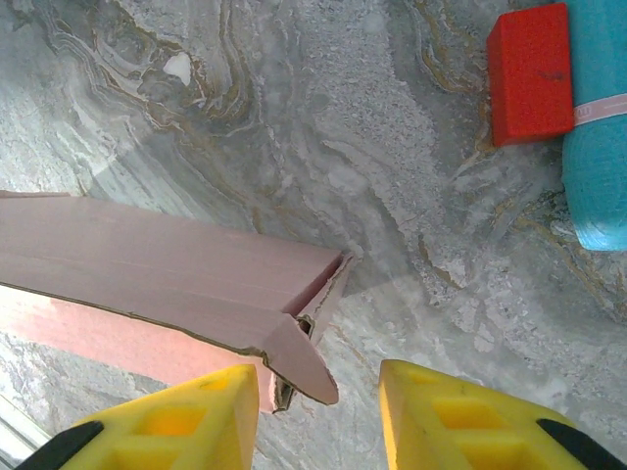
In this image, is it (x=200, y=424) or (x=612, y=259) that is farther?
(x=612, y=259)

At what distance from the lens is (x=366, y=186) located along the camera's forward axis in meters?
0.231

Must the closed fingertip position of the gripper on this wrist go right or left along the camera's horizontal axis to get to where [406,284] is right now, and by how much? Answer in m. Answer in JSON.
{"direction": "right", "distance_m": 0.054}

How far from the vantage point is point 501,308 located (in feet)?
0.724

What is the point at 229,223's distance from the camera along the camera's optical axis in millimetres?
251

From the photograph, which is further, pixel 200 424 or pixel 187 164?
pixel 187 164

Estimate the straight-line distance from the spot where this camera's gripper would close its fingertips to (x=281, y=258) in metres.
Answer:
0.115

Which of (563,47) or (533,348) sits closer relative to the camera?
(563,47)

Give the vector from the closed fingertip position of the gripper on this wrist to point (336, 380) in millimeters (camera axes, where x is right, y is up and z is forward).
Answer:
(13, -58, 152)

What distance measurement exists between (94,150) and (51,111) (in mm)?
45

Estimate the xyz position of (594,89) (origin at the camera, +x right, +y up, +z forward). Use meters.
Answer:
(0.128, 0.067, 0.174)

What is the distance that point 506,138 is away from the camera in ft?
0.632

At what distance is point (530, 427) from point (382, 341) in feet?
0.588

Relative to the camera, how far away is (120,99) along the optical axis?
260 mm

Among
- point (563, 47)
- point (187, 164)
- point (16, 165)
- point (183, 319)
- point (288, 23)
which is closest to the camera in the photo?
point (183, 319)

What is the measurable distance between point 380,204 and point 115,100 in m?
0.194

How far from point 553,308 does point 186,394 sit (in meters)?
0.213

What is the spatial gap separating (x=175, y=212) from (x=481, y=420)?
9.11 inches

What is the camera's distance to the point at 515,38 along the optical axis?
182mm

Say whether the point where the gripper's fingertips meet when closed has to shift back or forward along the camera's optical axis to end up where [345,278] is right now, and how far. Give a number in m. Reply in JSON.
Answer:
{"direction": "forward", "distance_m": 0.131}

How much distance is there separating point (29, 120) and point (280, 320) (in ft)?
0.893

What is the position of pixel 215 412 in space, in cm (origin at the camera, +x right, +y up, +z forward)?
(-1.8, -3.2, 6.8)

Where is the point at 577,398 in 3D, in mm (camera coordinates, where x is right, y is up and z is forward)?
(150, -93, 216)

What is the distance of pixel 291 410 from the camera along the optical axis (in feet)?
0.827

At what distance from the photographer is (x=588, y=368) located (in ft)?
0.701

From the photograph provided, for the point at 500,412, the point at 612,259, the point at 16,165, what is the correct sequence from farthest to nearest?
the point at 16,165
the point at 612,259
the point at 500,412

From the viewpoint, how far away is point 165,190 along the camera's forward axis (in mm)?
259
